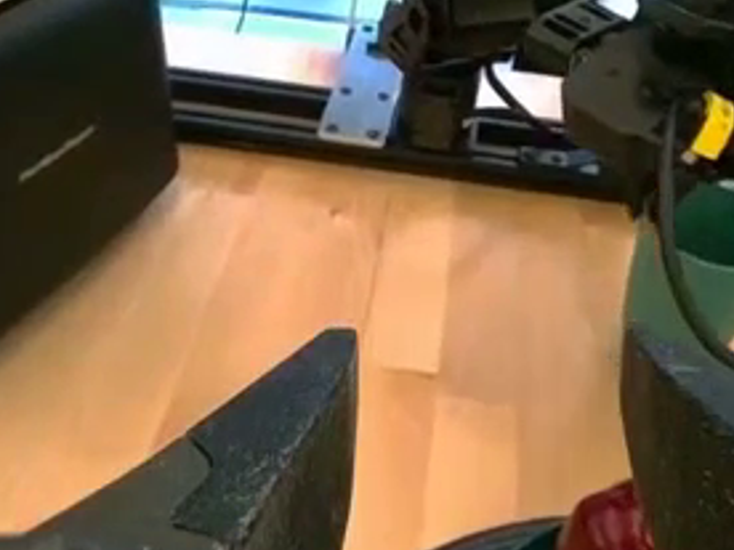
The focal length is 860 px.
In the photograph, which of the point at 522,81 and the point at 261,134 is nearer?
the point at 261,134

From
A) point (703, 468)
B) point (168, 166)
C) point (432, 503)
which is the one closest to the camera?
point (703, 468)

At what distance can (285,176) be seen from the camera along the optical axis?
2.066 ft

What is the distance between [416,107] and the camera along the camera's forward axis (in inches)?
24.54

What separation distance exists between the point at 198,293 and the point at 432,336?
5.74 inches

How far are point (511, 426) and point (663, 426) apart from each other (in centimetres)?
39.6

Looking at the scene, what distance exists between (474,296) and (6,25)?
310 mm

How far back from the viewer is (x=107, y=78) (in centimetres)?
48.6

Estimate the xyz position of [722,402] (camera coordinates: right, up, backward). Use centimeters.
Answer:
(3.4, -1.2, -8.2)

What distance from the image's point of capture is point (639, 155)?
0.37m

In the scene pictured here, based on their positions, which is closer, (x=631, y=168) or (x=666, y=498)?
(x=666, y=498)

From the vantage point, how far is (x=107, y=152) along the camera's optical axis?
0.51 meters

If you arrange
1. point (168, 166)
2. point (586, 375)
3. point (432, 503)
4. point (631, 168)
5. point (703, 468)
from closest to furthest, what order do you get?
point (703, 468) → point (631, 168) → point (432, 503) → point (586, 375) → point (168, 166)

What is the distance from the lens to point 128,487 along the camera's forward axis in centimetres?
6.8

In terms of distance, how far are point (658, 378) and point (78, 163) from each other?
448 millimetres

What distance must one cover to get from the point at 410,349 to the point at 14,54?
267mm

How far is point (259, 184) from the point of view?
2.033 feet

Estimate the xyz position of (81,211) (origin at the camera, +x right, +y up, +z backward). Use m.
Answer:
(-0.166, 0.038, -0.508)

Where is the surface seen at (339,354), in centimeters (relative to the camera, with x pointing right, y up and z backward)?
(-0.3, -0.9, -9.7)

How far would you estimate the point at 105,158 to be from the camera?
0.51 metres

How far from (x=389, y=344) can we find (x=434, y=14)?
22.4 centimetres

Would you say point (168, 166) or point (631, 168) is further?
point (168, 166)

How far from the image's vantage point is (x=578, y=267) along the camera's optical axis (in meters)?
0.58
